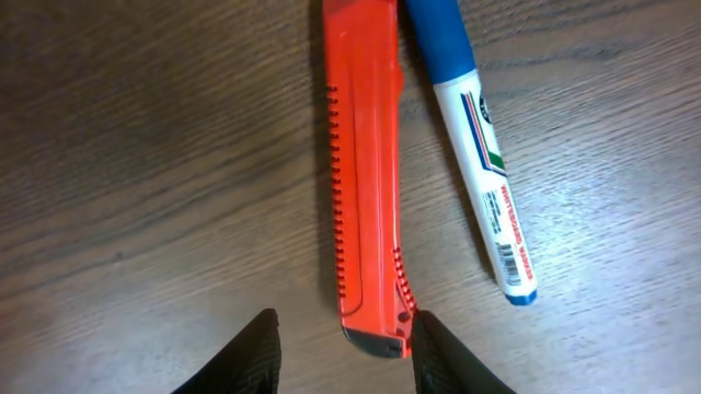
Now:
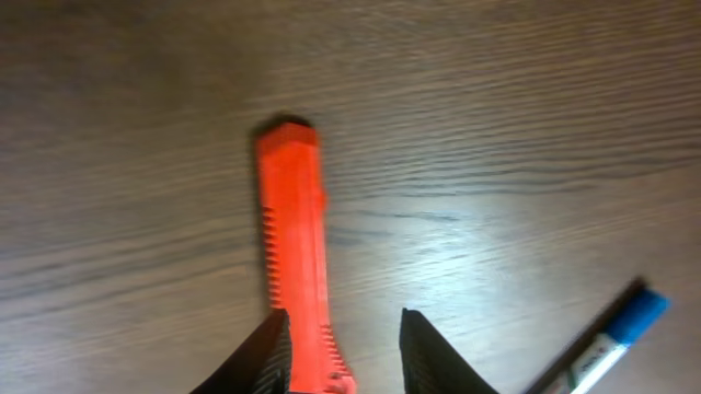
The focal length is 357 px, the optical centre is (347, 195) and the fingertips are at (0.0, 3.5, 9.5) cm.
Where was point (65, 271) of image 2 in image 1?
[173, 195]
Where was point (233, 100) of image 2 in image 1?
out of view
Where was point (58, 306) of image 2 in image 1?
[174, 236]
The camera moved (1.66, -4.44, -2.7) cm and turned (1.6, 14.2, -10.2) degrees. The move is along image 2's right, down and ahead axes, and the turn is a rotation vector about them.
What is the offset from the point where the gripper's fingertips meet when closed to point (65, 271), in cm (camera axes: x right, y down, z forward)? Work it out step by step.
Match in image 1: (173, 195)
Lens distortion: small
With the camera's turn undone = (173, 195) rotated by (-1.6, -14.2, 10.2) degrees = (49, 161)
Parallax in y = 161 - 271 = -110 px
Pixels from centre = 161 - 195 = -34 px
Depth = (focal length × move down - pixels from centre × move ahead) / parallax = (357 × (-4.44) - (-34) × (-2.7)) / (-110) = (-1585.08 - 91.8) / (-110) = -1676.88 / (-110) = 15.2 cm
Right of the camera ≈ -12.2 cm
Down from the camera ≈ 3.3 cm
Offset = (right, down, depth) - fingertips = (-12.2, 3.3, 15.2) - (0.0, 3.5, 9.5) = (-12.2, -0.2, 5.7) cm
Between the fingers? no
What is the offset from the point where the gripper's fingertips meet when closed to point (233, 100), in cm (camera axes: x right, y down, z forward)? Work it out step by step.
Match in image 1: out of view, so can't triangulate
Depth ≈ 13.7 cm
Right of the camera = (x - centre x) × depth / focal length = (233 - 347) × 13.7 / 357 = -4.4 cm
Down from the camera = (y - centre y) × depth / focal length = (100 - 195) × 13.7 / 357 = -3.6 cm
Offset = (right, down, depth) - fingertips = (-4.4, -3.6, 13.7) - (0.0, 3.5, 9.5) = (-4.4, -7.1, 4.2) cm
Between the fingers? no
